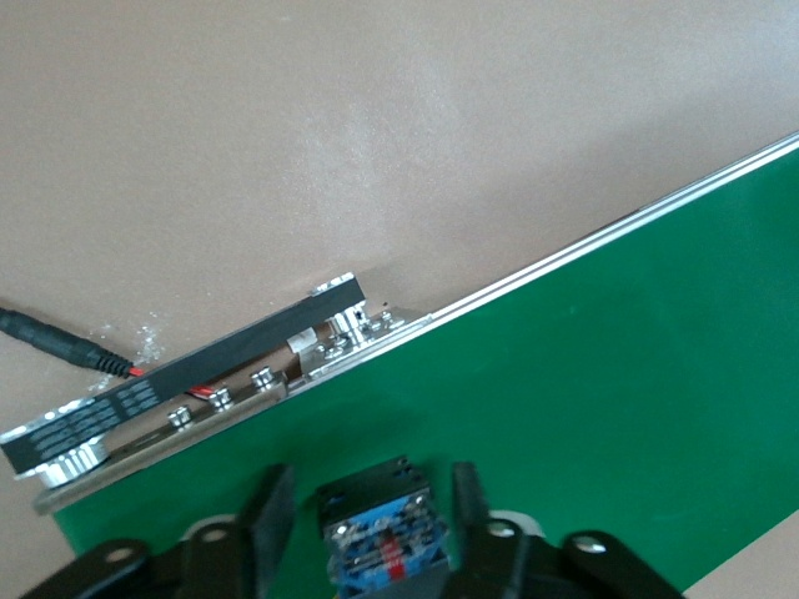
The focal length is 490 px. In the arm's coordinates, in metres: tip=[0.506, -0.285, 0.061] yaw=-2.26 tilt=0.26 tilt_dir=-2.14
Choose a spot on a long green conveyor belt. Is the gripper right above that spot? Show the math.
Long green conveyor belt: pixel (617, 393)
Where the gripper would land: (373, 487)
Offset right in the image ≈ 0.098 m
Offset up in the image ≈ 0.025 m
Image right, in the arm's axes = (cos(yaw), sin(yaw)) = (cos(-2.26), sin(-2.26)) = (-0.636, -0.772)
Image up, in the arm's axes = (-sin(yaw), cos(yaw)) = (0.772, -0.636)
Move = offset right * image right + offset up * image up = 0.098 * (-0.636, -0.772) + 0.025 * (0.772, -0.636) = (-0.043, -0.092) m
Goal = tip + move = (0.506, -0.285) + (-0.043, -0.092) = (0.463, -0.377) m
Length of the move = sqrt((-0.043)^2 + (-0.092)^2) = 0.102 m
Lined up (within 0.02 m)? 0.102 >= 0.02, so no
